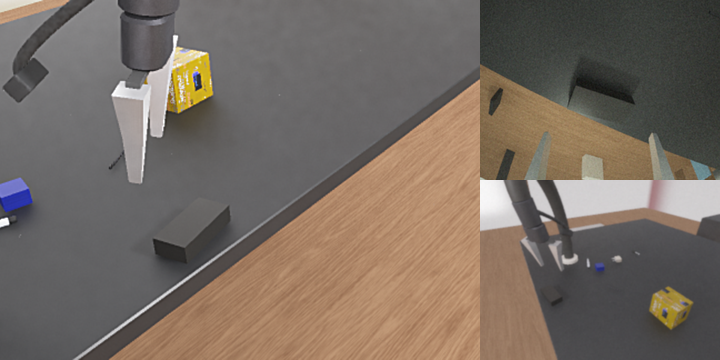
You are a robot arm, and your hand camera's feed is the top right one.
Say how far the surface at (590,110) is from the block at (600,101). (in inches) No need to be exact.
Just about 1 inch.
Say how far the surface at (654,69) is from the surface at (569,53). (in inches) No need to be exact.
Just about 5 inches.
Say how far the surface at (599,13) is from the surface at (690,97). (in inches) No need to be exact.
Just about 9 inches.
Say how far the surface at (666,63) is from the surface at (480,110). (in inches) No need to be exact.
Just about 75 inches.
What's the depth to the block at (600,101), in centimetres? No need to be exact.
I'd estimate 22 centimetres.
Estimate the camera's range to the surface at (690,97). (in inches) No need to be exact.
The camera is 10 inches from the surface at (690,97).
